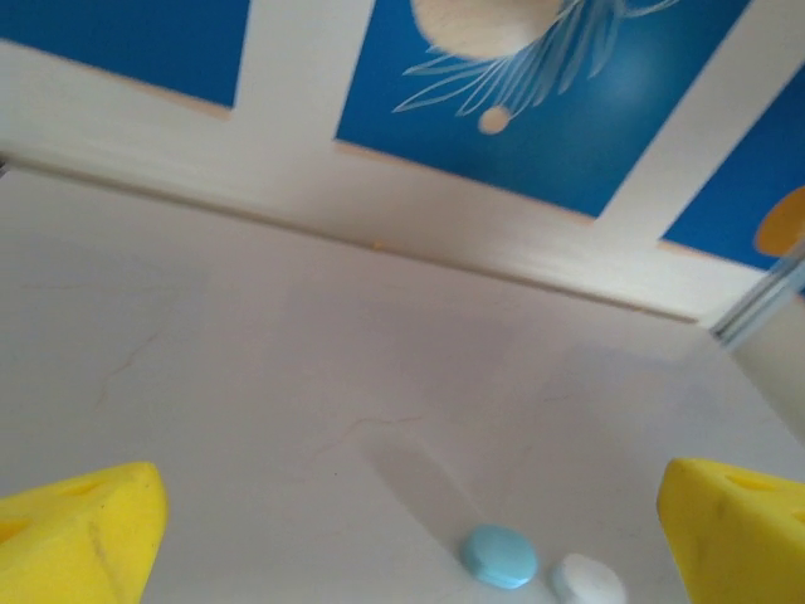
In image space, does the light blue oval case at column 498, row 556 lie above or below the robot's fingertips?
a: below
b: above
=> a
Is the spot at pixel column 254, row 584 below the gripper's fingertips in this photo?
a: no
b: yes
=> b
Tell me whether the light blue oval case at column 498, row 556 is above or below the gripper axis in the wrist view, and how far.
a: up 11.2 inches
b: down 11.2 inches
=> b
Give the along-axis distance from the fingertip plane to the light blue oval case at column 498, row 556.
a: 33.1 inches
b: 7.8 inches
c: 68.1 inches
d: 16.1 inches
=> b
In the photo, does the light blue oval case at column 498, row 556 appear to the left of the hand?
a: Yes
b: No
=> b
